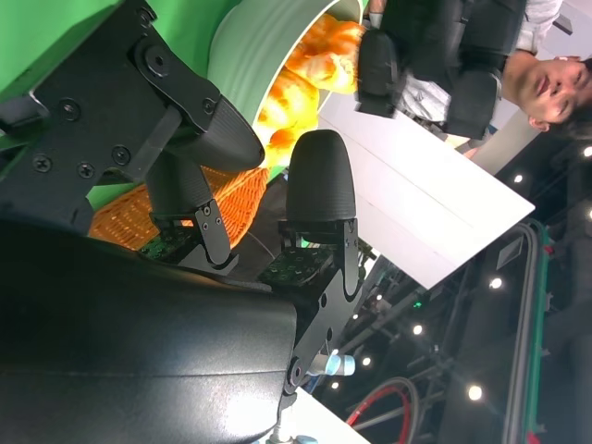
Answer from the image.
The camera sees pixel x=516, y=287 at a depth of 4126 mm.
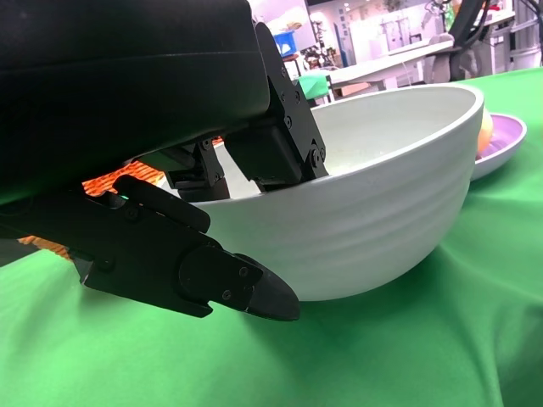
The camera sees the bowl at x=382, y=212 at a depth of 128 mm.
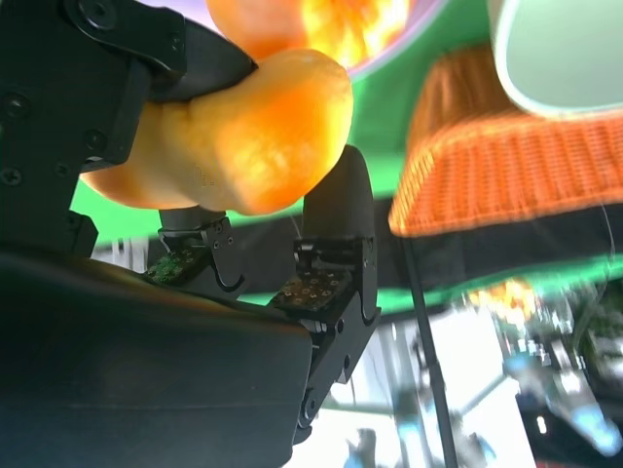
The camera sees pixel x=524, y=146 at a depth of 380 mm.
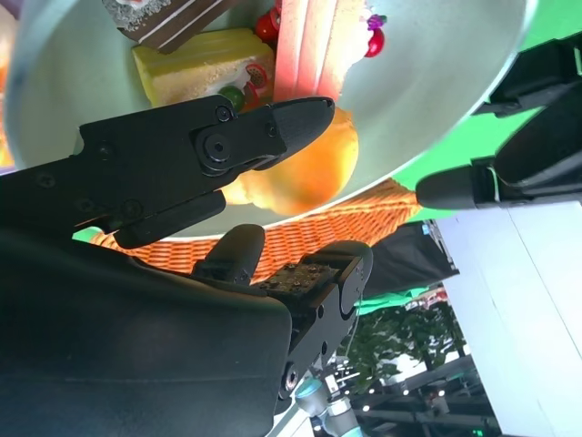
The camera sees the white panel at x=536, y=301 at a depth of 2115 mm.
